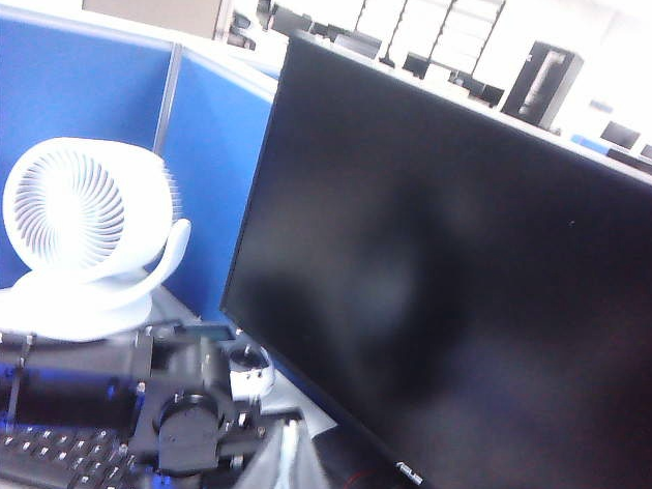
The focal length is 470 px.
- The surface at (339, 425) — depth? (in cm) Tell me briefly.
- Roughly 69.4 centimetres.
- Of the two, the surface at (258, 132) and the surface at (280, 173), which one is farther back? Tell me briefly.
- I think the surface at (258, 132).
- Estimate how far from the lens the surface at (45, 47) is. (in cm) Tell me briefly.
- Somewhere near 64.9 centimetres.
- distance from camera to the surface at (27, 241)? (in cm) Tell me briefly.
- 64.4 centimetres, roughly.
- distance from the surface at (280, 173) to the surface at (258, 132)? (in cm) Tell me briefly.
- Straight line: 23.1 centimetres.
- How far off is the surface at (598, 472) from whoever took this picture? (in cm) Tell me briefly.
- 37.1 centimetres from the camera.
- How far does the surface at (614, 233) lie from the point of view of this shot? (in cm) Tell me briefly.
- Depth: 33.3 centimetres.
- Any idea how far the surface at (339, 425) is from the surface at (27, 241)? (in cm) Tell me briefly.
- Roughly 50.4 centimetres in a straight line.
